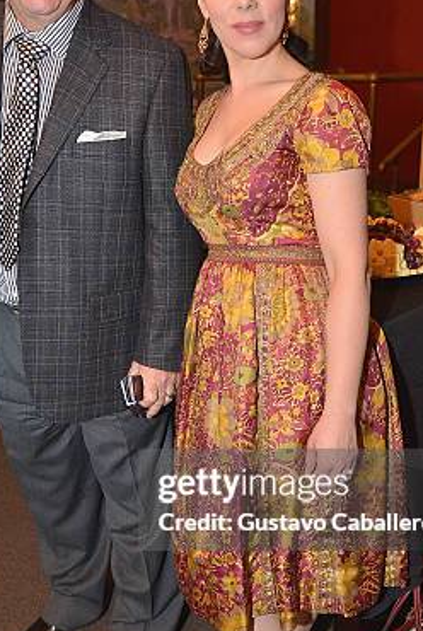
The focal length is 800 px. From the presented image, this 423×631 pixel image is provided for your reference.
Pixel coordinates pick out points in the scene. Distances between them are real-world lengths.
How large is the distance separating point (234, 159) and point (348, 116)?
0.19 metres

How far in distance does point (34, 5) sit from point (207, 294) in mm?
607

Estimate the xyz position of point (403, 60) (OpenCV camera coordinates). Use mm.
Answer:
(1341, -1781, 5601)

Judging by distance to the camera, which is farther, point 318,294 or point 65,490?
point 65,490

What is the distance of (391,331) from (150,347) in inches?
21.6

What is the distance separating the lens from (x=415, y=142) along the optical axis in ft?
19.1

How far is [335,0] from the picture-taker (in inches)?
231

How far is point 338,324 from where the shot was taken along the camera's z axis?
4.07ft

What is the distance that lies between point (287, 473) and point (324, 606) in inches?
10.7

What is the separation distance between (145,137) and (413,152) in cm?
470

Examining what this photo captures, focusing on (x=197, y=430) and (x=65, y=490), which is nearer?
(x=197, y=430)

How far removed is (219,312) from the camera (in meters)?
1.36

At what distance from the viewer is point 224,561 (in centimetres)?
137

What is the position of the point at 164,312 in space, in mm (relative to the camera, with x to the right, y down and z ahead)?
(-90, -5, 1533)

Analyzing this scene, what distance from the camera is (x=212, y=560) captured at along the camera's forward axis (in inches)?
54.5

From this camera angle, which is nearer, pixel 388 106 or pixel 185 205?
pixel 185 205

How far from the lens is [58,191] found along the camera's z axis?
4.85 ft

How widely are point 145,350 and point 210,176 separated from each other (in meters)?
0.41

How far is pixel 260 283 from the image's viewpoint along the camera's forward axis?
1.32 metres

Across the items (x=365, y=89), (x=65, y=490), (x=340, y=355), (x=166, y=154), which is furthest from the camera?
(x=365, y=89)

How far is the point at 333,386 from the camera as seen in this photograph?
1263mm

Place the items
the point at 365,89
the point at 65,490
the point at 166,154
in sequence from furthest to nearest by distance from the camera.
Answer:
1. the point at 365,89
2. the point at 65,490
3. the point at 166,154

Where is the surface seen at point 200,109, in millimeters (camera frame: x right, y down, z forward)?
(-21, -385, 1502)
